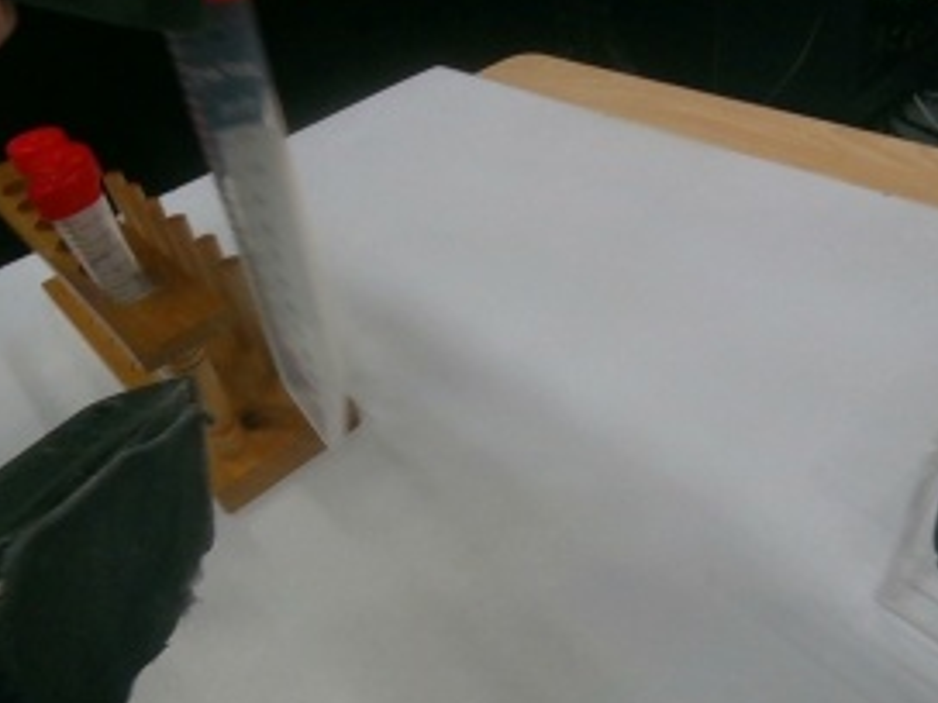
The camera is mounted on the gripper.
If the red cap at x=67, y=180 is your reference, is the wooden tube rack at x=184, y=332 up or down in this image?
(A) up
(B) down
B

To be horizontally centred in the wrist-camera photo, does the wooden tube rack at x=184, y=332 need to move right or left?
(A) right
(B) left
A

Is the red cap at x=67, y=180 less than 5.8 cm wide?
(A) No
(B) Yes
B

